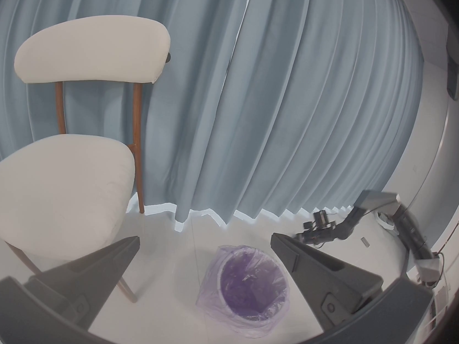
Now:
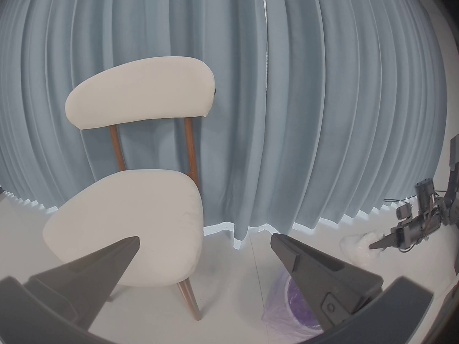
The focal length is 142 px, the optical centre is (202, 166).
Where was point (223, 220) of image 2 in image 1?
[166, 201]
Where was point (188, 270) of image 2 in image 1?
[100, 243]
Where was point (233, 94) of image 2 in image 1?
[191, 70]
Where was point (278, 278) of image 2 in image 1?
[213, 264]
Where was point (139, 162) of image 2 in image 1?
[82, 128]
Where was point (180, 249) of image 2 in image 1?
[95, 220]
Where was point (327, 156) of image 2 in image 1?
[276, 151]
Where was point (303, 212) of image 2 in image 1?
[245, 201]
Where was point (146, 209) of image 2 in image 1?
[71, 175]
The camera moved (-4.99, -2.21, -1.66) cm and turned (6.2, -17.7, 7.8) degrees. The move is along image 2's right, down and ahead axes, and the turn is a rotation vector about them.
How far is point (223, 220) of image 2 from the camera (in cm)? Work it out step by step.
Match in image 1: (166, 201)
Lens distortion: small
Without the rotation = (166, 201) rotated by (-6.2, 17.7, -7.8) degrees = (216, 218)
Shift in x = 216 − 223 = -7 px, too small to triangulate
Depth ≈ 75.2 cm
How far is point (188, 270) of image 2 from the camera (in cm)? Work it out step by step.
Match in image 1: (100, 243)
Lens distortion: too large to triangulate
Depth ≈ 19.3 cm
